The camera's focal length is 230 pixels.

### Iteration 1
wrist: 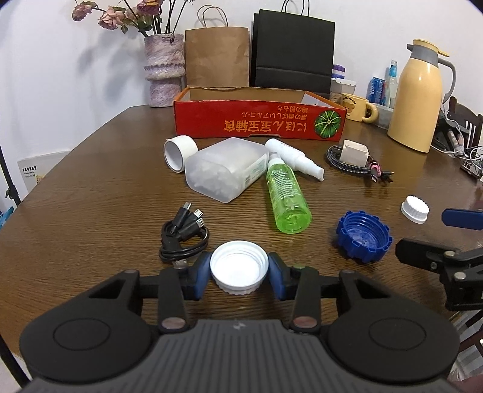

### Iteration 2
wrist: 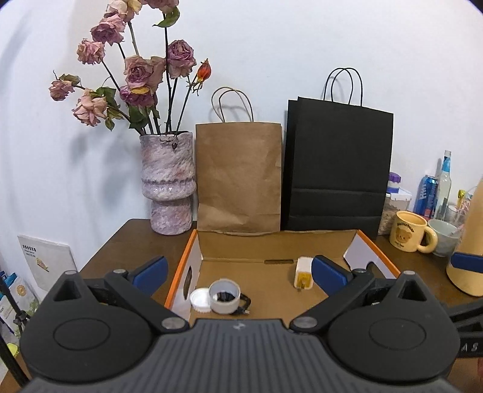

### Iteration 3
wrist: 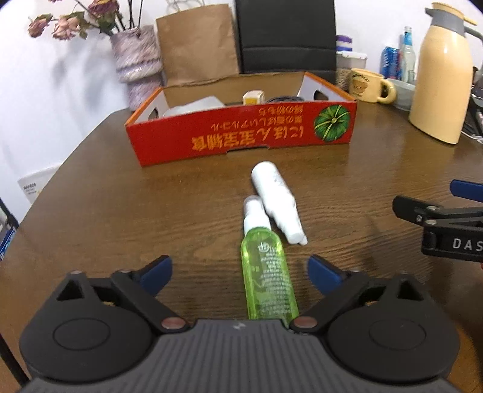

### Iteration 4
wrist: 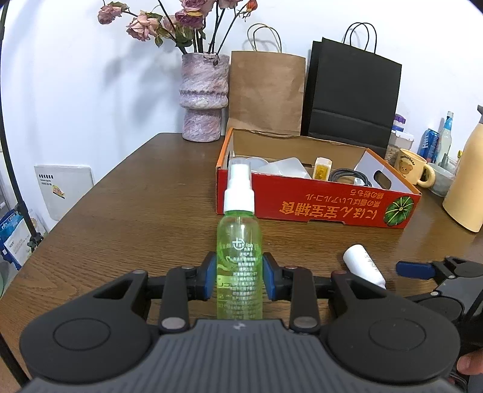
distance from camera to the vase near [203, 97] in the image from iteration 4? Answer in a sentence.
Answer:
The vase near [203, 97] in the image from iteration 4 sits 509 mm from the camera.
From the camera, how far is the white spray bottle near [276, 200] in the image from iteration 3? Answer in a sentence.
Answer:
The white spray bottle near [276, 200] in the image from iteration 3 lies at roughly 198 mm from the camera.
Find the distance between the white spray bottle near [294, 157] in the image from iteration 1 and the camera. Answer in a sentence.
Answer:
The depth at the white spray bottle near [294, 157] in the image from iteration 1 is 284 mm.
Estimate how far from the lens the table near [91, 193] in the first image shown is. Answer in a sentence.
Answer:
The camera is separated from the table near [91, 193] in the first image shown by 242 mm.
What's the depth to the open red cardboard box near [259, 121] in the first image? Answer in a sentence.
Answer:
The camera sees the open red cardboard box near [259, 121] in the first image at a depth of 383 mm.
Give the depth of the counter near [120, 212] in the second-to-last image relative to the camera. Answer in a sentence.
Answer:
Seen from the camera, the counter near [120, 212] in the second-to-last image lies at a depth of 243 mm.
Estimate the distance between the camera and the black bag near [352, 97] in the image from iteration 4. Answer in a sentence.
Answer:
The distance from the camera to the black bag near [352, 97] in the image from iteration 4 is 491 mm.
